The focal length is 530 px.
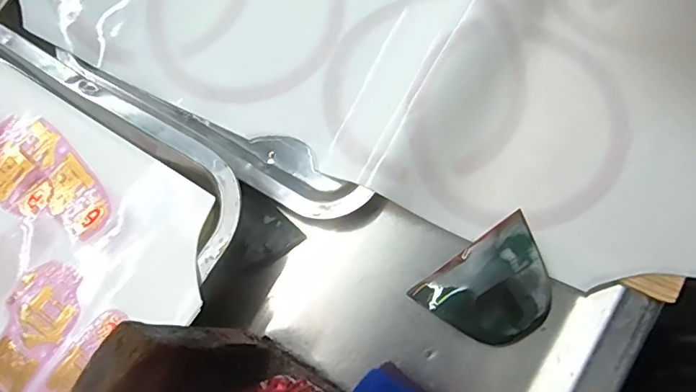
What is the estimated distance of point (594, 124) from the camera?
1.123ft

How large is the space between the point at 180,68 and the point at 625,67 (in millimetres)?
306

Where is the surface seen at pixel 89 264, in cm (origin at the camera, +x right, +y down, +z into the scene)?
(-14.4, 3.8, 29.3)

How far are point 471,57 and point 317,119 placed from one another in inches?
4.34

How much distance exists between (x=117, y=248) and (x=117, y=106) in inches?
3.28

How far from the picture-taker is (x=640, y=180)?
1.080 feet

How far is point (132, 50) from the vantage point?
14.98 inches

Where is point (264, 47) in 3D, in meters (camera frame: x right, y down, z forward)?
(-0.060, -0.107, 0.380)

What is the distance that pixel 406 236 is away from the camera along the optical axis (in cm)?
34.2

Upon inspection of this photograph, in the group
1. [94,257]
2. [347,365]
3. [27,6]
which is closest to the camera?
[94,257]

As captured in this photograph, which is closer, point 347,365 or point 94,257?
point 94,257

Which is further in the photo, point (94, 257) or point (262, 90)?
point (262, 90)

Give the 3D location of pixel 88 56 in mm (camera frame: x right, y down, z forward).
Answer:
(-184, -99, 374)

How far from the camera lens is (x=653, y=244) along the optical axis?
319 millimetres

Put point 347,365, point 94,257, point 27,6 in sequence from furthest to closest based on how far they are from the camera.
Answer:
point 27,6 > point 347,365 > point 94,257

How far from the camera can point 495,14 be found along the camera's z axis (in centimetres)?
34.6

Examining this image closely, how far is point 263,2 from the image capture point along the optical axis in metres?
0.386

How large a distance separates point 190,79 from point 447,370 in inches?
10.37

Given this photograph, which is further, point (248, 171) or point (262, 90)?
point (262, 90)

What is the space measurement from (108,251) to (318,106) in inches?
6.37

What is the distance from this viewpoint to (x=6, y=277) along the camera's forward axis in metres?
0.312

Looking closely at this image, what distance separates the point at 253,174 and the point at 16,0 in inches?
8.37

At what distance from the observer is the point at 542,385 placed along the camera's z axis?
1.016 feet
